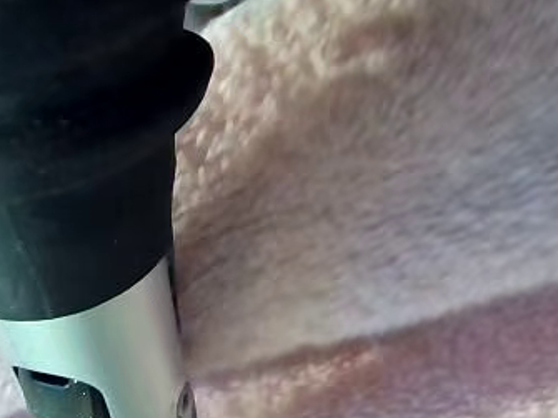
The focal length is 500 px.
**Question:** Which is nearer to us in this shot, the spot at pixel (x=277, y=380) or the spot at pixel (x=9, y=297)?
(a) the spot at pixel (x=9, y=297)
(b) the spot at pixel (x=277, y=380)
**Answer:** a

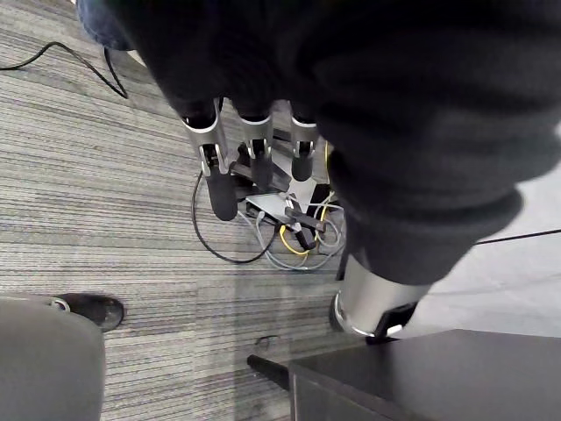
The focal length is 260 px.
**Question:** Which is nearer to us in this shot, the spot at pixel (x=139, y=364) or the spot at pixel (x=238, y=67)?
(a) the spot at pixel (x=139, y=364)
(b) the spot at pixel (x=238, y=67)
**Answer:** b

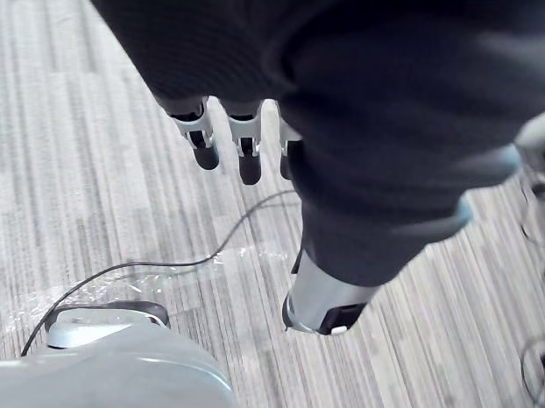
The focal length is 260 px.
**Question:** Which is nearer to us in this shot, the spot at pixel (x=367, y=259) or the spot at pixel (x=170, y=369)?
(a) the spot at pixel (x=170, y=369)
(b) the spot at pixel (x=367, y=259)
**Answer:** b

